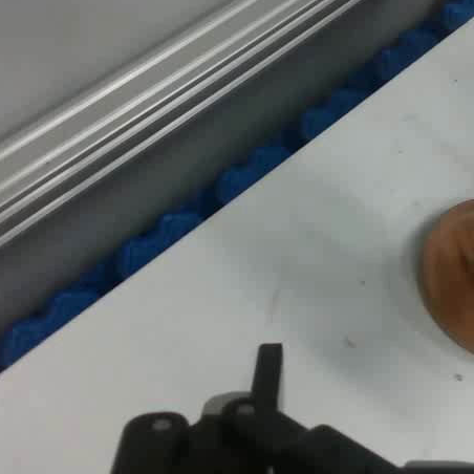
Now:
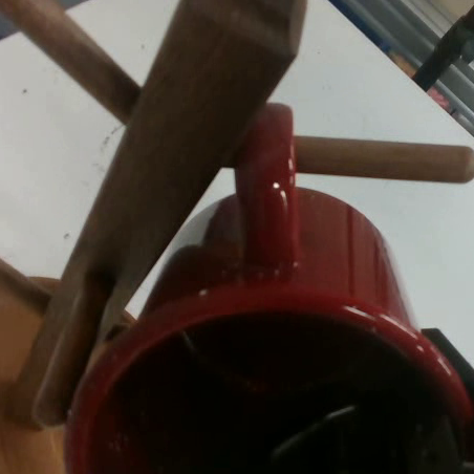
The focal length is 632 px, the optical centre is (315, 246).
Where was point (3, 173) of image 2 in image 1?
[451, 136]
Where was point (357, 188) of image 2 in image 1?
out of view
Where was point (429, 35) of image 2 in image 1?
out of view
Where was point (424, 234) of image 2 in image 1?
out of view
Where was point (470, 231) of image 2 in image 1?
out of view
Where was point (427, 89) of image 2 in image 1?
out of view
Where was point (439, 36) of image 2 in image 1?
out of view
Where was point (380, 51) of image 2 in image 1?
out of view
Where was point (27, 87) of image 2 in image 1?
[455, 77]
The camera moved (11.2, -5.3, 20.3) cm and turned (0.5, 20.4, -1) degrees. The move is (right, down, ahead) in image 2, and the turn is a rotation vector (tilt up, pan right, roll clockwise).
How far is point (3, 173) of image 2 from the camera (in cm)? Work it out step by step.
In image 1: (451, 136)
Lens distortion: small
Without the rotation = (451, 136) rotated by (-0.5, -20.4, 1) degrees = (225, 143)
Disparity in x = 225 − 3 = 222 px
Pixels from centre = 225 − 315 = -90 px
Depth = (focal length × move right − pixels from centre × move ahead) / disparity = (632 × 11.2 − (-90) × 20.3) / 222 = (7078.4 − (-1827)) / 222 = 8905.4 / 222 = 40.1 cm
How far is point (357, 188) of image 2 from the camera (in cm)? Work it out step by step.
In image 1: out of view, so can't triangulate
Depth ≈ 57.8 cm
